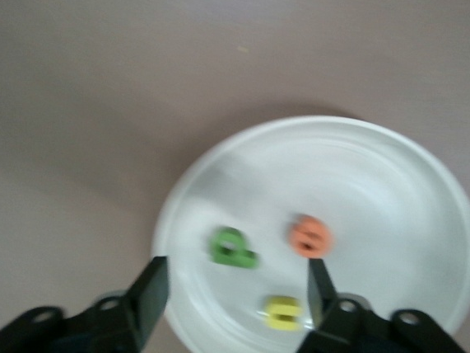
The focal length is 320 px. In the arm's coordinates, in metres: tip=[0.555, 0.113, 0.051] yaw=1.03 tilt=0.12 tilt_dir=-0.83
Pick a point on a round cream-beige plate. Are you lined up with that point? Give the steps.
Round cream-beige plate: pixel (408, 164)
Going straight down, the gripper lands at: (247, 228)
Offset right in the picture ≈ 0.099 m
Offset up in the picture ≈ 0.047 m
Picture right, in the arm's axes = (cos(yaw), sin(yaw)) = (cos(1.03), sin(1.03)) = (0.515, 0.857)
Picture up, in the arm's axes = (-sin(yaw), cos(yaw)) = (-0.857, 0.515)
Move = offset right × picture right + offset up × picture up = 0.099 × (0.515, 0.857) + 0.047 × (-0.857, 0.515) = (0.011, 0.109) m
New position = tip + move = (0.555, 0.113) + (0.011, 0.109) = (0.566, 0.222) m
Length of the move = √(0.011² + 0.109²) = 0.110 m
Lined up (within 0.02 m)? 0.110 ≥ 0.02, so no
